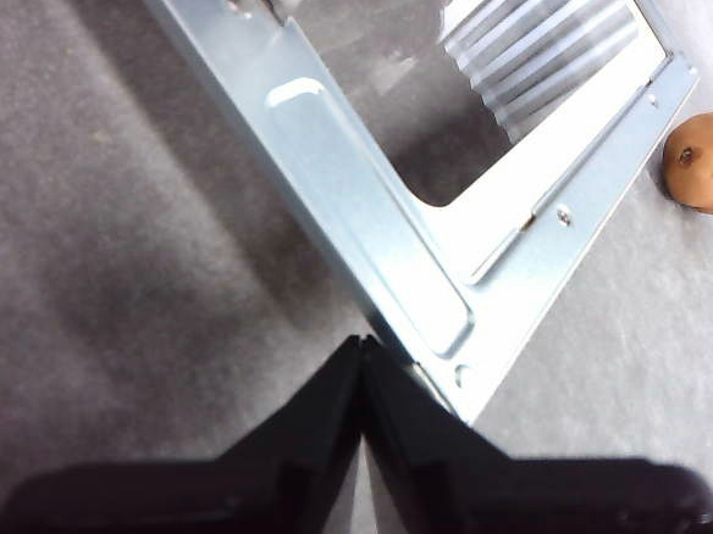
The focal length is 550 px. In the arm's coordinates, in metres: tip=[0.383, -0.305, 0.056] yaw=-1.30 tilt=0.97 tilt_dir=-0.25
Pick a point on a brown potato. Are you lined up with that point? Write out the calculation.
Brown potato: at (702, 150)
Going straight down, the gripper lands at: (281, 399)
Error right in the picture ~ 0.254 m
Error up in the picture ~ 0.166 m
Picture right, in the arm's axes = (cos(yaw), sin(yaw)) = (cos(-1.30), sin(-1.30)) = (0.267, -0.964)
Picture up, in the arm's axes = (-sin(yaw), cos(yaw)) = (0.964, 0.267)
Move = error right * picture right + error up * picture up = 0.254 * (0.267, -0.964) + 0.166 * (0.964, 0.267) = (0.228, -0.201) m
Goal = tip + move = (0.383, -0.305) + (0.228, -0.201) = (0.611, -0.506) m
Distance to move = sqrt(0.228**2 + (-0.201)**2) = 0.304 m
Lined up (within 0.02 m)? 0.304 >= 0.02, so no
